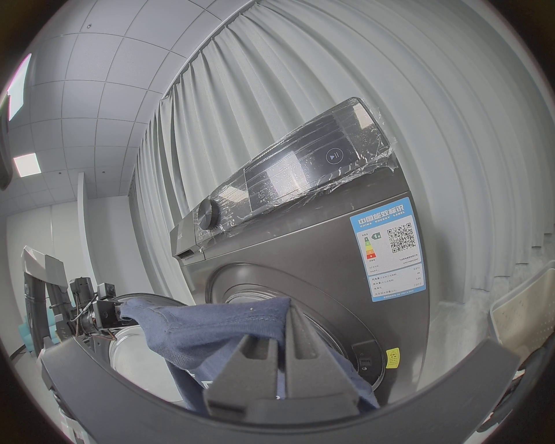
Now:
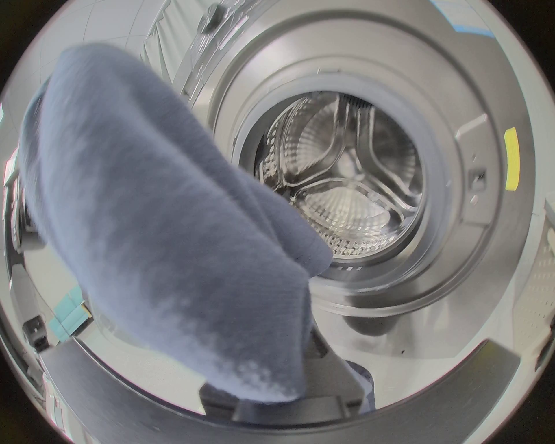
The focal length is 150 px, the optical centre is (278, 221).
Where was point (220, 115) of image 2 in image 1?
[217, 279]
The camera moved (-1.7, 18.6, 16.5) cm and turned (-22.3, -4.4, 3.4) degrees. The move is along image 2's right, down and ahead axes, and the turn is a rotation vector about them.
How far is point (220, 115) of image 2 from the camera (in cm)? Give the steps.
In image 1: (217, 279)
Lens distortion: too large to triangulate
Depth by eye ~ 21.1 cm
